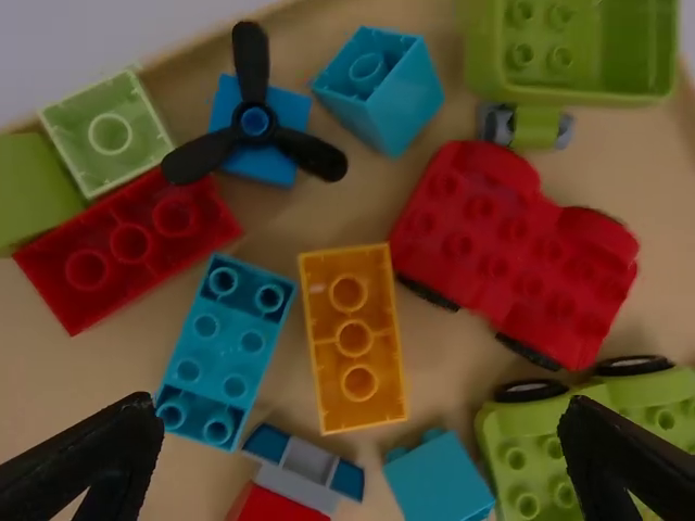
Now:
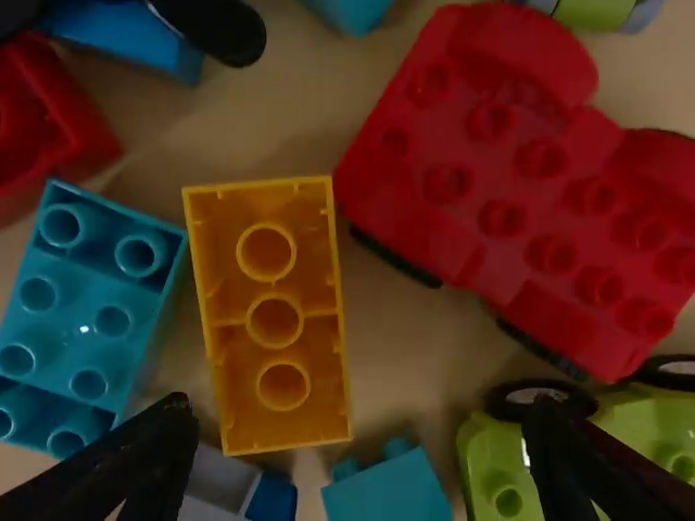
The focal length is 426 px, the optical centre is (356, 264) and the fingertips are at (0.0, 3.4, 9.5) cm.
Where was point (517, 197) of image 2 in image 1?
[502, 252]
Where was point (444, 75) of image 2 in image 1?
[451, 180]
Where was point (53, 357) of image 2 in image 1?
[212, 368]
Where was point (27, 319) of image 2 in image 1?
[198, 343]
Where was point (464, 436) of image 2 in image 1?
[480, 419]
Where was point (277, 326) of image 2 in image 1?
[354, 342]
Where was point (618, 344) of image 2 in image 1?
[577, 344]
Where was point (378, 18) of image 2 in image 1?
[405, 146]
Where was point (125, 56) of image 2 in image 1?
[258, 178]
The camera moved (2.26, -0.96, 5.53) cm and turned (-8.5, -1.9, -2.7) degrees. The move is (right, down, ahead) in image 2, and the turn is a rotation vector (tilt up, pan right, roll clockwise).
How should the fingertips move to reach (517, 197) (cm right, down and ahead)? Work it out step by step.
Same point in image 1: (502, 252)
Lens distortion: small
With the camera's turn undone = (502, 252) rotated by (8.5, 1.9, 2.7) degrees = (522, 195)
Shift in x = 522 - 517 = 5 px, too small to triangulate
Depth by eye: about 9.9 cm
Right of the camera = (x - centre x) * depth / focal length = (517 - 356) * 9.9 / 426 = 3.7 cm
Down from the camera = (y - centre y) * depth / focal length = (197 - 264) * 9.9 / 426 = -1.6 cm
From the fingertips = (right, down, depth) - fingertips = (3.7, -1.6, 9.9) - (0.0, 3.4, 9.5) = (3.7, -5.0, 0.4) cm
Between the fingers? no
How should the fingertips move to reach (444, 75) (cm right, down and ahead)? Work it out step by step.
Same point in image 1: (451, 180)
Lens distortion: small
With the camera's turn undone = (451, 180) rotated by (8.5, 1.9, 2.7) degrees = (476, 116)
Shift in y = 116 - 75 = 41 px
Pixels from centre = 116 - 264 = -148 px
Depth = (focal length * move down - pixels from centre * move ahead) / shift = (426 * (-0.96) - (-148) * 5.53) / 41 = (-408.96 - (-818.44)) / 41 = 409.48 / 41 = 10.0 cm
Right of the camera = (x - centre x) * depth / focal length = (444 - 356) * 10.0 / 426 = 2.1 cm
Down from the camera = (y - centre y) * depth / focal length = (75 - 264) * 10.0 / 426 = -4.4 cm
From the fingertips = (right, down, depth) - fingertips = (2.1, -4.4, 10.0) - (0.0, 3.4, 9.5) = (2.1, -7.8, 0.5) cm
Between the fingers? no
